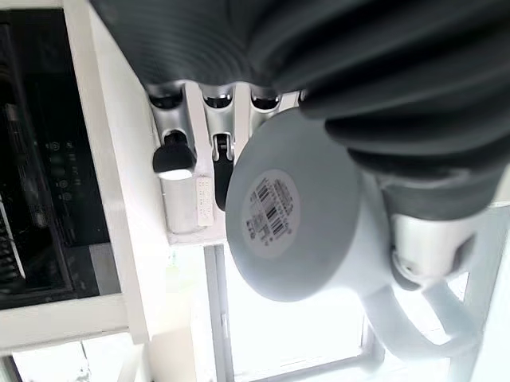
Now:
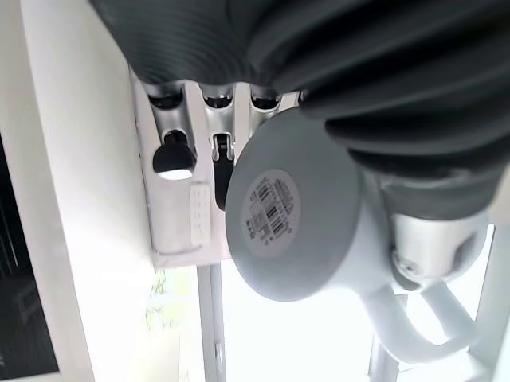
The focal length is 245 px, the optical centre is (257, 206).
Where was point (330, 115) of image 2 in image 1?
on the gripper
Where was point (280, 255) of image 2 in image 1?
moved
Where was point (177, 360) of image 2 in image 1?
[190, 308]
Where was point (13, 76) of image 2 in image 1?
[98, 121]
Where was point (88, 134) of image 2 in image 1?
[130, 147]
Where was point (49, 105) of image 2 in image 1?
[115, 134]
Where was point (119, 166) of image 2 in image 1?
[145, 166]
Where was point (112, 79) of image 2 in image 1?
[138, 103]
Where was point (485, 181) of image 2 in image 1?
on the gripper
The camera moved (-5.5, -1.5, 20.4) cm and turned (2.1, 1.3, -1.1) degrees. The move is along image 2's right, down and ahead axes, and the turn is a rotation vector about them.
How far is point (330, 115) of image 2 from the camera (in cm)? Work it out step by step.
In image 1: it moves with the camera, so can't triangulate
Estimated depth ≈ 6.4 cm
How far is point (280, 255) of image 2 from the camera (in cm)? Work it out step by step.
In image 1: it moved, so can't triangulate
Estimated depth ≈ 10.1 cm
